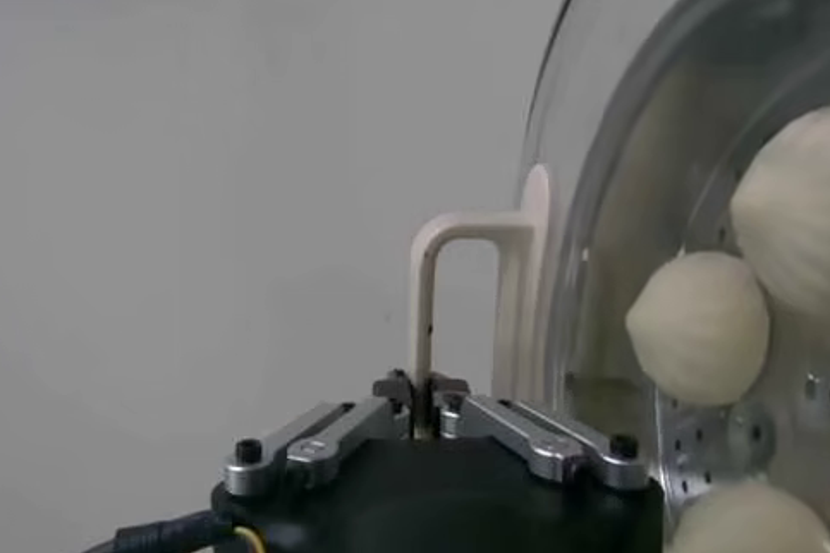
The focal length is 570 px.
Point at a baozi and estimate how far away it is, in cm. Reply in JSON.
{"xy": [696, 327], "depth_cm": 26.2}
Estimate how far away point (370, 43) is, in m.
0.50
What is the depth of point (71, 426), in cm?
54.9
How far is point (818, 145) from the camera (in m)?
0.19
